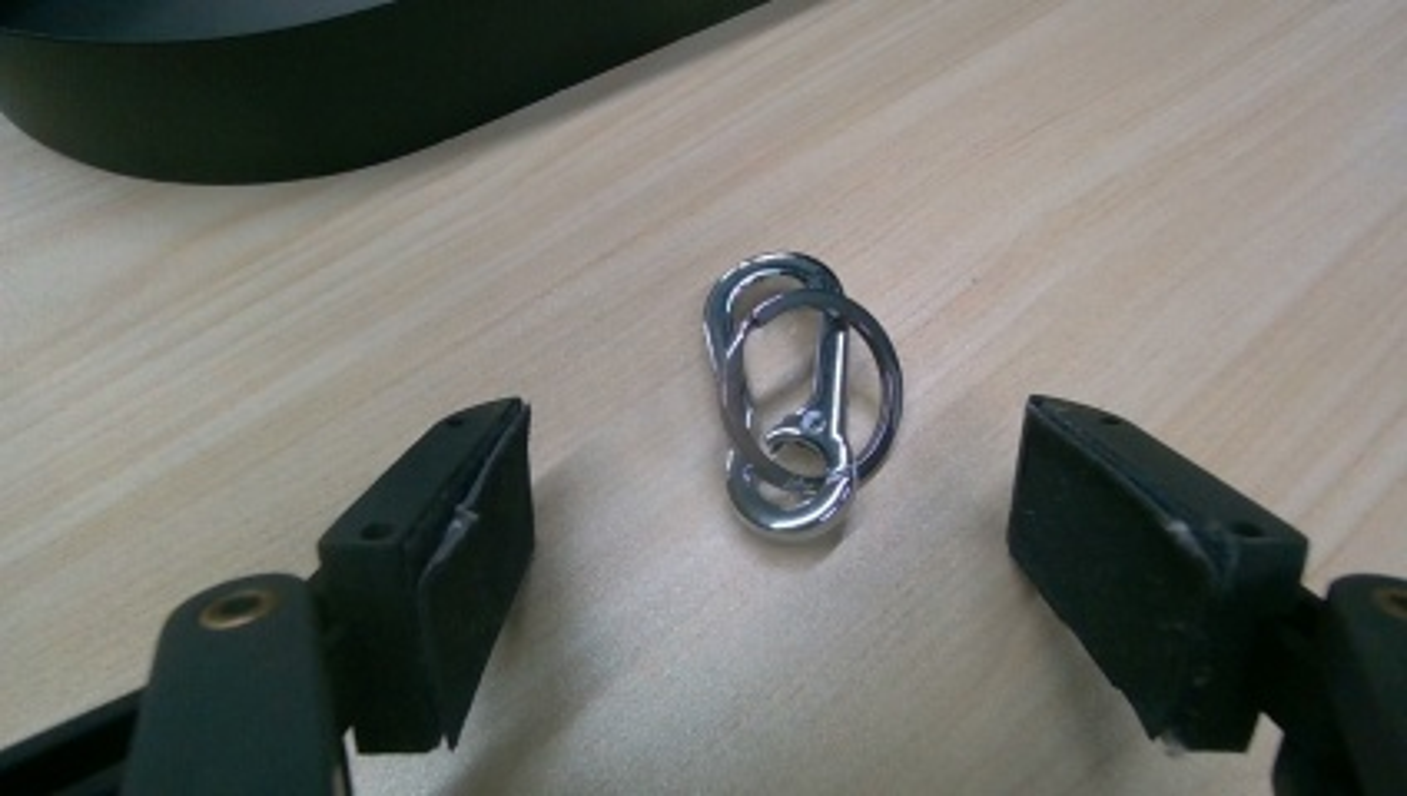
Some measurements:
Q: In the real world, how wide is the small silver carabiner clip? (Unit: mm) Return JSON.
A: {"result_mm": 29}
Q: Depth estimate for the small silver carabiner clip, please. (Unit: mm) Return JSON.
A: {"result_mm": 105}
